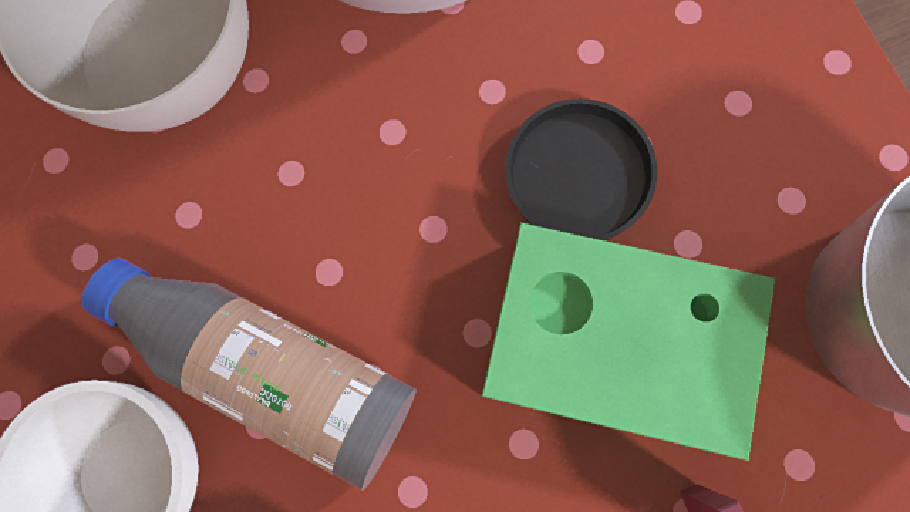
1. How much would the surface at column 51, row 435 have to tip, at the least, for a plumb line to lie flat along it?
roughly 20°
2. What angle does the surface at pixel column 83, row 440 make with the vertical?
roughly 42°
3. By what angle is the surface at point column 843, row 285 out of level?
roughly 83°
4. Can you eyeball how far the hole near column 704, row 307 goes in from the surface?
roughly 18 millimeters
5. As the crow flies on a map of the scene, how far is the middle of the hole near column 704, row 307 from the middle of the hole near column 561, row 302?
roughly 65 millimeters
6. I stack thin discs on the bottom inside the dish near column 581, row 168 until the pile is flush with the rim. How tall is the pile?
roughly 9 millimeters
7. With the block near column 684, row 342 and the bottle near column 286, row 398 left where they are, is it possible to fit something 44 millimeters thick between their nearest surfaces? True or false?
false
